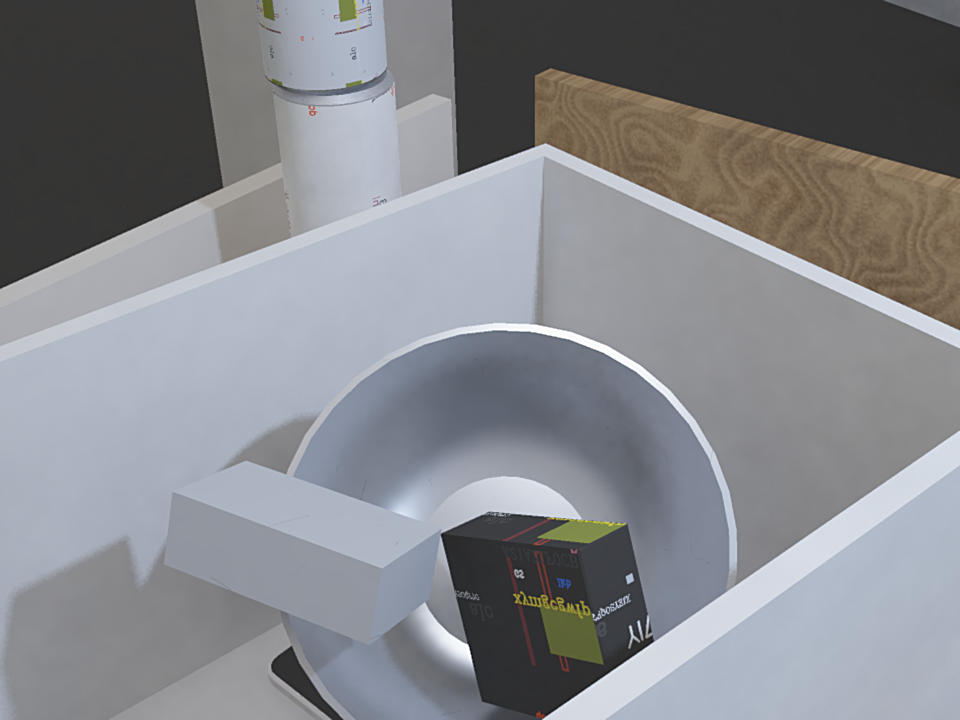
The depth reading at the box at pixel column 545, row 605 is 47.0 cm.
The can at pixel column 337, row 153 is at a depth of 74.9 cm.
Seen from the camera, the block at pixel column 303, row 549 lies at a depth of 45.1 cm.
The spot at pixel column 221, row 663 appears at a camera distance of 65.5 cm.
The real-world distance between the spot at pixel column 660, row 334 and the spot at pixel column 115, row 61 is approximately 324.8 cm.
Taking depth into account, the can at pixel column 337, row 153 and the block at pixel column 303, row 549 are 35.6 cm apart.
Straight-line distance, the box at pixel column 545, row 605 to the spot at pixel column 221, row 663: 25.3 cm.
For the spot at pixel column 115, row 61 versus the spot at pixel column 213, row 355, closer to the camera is the spot at pixel column 213, row 355.
